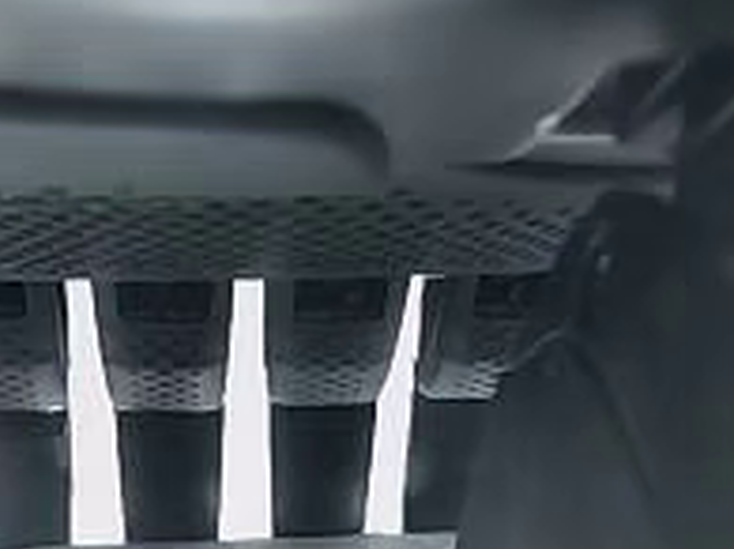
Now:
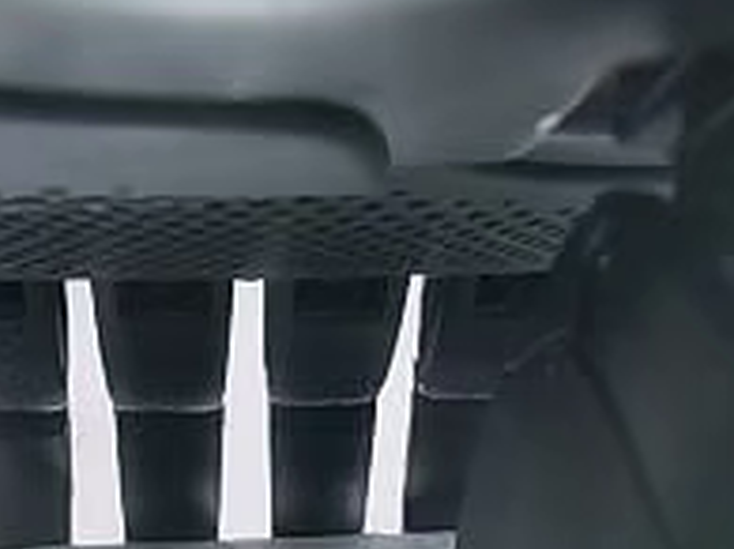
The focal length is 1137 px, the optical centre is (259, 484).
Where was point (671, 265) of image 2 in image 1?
on the gripper
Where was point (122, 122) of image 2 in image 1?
on the gripper
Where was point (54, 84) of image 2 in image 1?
on the gripper
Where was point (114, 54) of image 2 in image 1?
on the gripper
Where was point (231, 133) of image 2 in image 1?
on the gripper
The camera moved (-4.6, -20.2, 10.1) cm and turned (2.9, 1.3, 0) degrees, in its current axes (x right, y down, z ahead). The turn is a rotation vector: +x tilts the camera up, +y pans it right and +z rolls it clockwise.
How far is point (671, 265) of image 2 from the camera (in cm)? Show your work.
Match in image 1: it moves with the camera, so can't triangulate
Estimated depth ≈ 5.8 cm
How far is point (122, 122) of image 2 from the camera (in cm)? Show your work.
Match in image 1: it moves with the camera, so can't triangulate
Estimated depth ≈ 6.0 cm
